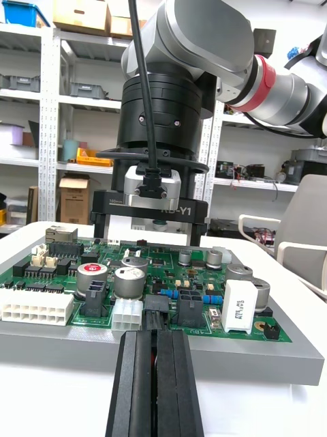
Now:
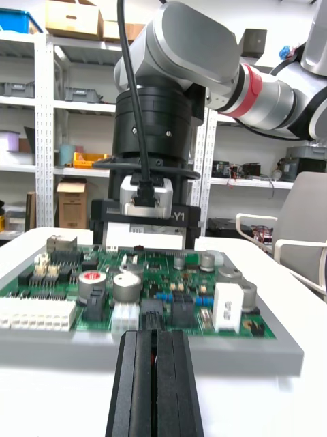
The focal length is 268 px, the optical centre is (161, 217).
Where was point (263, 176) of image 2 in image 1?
[267, 178]
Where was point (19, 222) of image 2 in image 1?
[20, 217]
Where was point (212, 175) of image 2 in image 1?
[216, 176]
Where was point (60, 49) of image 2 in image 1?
[67, 44]
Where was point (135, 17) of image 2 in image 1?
[143, 14]
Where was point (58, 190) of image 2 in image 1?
[61, 185]
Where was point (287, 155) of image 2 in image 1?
[291, 157]
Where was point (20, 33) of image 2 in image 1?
[27, 27]
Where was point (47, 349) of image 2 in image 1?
[40, 346]
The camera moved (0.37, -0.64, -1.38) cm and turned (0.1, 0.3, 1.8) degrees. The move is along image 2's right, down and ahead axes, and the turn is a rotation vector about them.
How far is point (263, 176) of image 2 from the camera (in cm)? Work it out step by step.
In image 1: (267, 178)
Lens distortion: small
With the camera's turn undone = (267, 178) rotated by (-0.1, -0.3, -1.8) degrees = (264, 175)
Shift in x = 264 - 263 = 1 px, too small to triangulate
Estimated depth ≈ 289.0 cm
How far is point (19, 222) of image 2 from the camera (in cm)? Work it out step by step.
In image 1: (20, 217)
Lens distortion: small
With the camera's turn undone = (20, 217) rotated by (-0.1, -0.3, -1.8) degrees = (18, 222)
Shift in x = 18 - 19 = -1 px, too small to triangulate
Estimated depth ≈ 251.8 cm
